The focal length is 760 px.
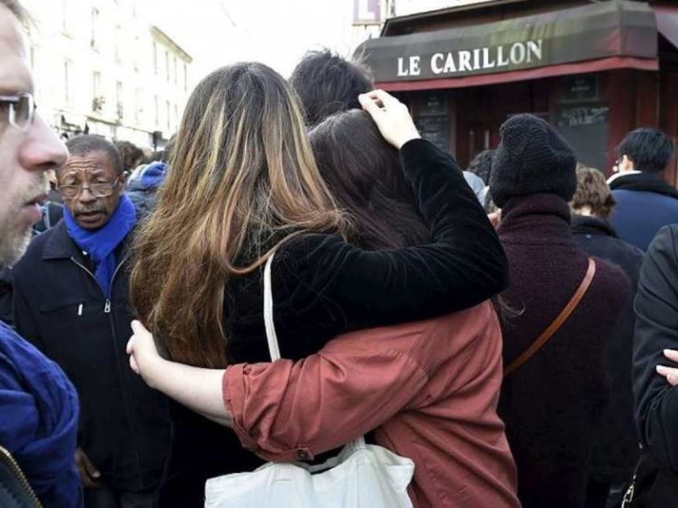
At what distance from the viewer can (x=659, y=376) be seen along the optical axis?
2092mm

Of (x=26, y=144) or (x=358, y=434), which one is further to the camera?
(x=358, y=434)

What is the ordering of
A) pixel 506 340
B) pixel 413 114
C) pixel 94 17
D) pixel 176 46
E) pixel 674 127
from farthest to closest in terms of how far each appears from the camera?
pixel 176 46 > pixel 94 17 > pixel 413 114 > pixel 674 127 > pixel 506 340

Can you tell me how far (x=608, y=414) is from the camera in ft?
11.3

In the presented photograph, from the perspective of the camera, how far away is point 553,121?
8.53 meters

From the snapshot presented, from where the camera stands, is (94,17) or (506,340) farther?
(94,17)

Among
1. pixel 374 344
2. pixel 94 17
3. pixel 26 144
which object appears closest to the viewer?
pixel 26 144

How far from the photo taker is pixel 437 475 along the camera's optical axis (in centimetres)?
174

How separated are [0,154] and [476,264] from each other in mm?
1025

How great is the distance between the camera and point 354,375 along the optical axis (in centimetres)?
163

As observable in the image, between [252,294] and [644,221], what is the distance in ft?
12.0

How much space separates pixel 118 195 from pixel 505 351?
185 cm

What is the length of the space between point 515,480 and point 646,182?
3381mm

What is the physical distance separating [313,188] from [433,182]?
0.95 feet

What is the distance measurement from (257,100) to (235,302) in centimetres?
50

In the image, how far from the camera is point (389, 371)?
1643 millimetres

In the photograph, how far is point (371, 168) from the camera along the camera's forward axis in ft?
6.25

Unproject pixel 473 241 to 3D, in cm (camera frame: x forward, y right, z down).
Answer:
(176, 31, -3)

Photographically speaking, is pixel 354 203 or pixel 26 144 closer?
pixel 26 144

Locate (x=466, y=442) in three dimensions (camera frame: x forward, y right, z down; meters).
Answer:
(1.78, 0.30, 0.44)

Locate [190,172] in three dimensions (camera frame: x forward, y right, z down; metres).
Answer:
(1.86, -0.36, -0.20)

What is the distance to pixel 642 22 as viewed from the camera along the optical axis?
6862 millimetres

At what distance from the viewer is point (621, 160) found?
5.28m
